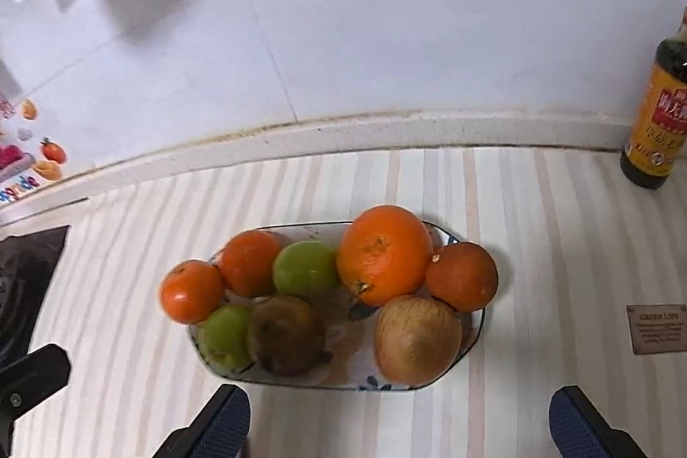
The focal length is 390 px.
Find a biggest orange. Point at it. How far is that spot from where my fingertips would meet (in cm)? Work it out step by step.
Where the fingertips would meet: pixel (400, 387), depth ≈ 12.9 cm
Biggest orange: pixel (382, 253), depth ≈ 28.4 cm
Forward = object depth - fingertip depth = 28.4 - 12.9 = 15.5 cm
Right of the fingertips ≈ -1.2 cm
Down from the fingertips ≈ -5.6 cm
Total distance = sqrt(forward^2 + right^2 + down^2) = sqrt(15.5^2 + (-1.2)^2 + (-5.6)^2) = 16.5 cm
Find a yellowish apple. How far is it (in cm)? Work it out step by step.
Position in the image: (415, 338)
Edges: (411, 387), (430, 296)
Apparent span = sqrt((430 - 411)^2 + (387 - 296)^2) = 93 px
True span ≈ 6.5 cm
Depth = focal length * true span / apparent span = 390 * 6.5 / 93 = 27.3 cm
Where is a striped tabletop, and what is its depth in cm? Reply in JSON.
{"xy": [557, 242], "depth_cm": 35.9}
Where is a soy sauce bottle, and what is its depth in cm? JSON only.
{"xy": [666, 106], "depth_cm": 28.0}
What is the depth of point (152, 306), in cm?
38.6
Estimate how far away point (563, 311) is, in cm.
32.7
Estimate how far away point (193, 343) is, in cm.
32.5
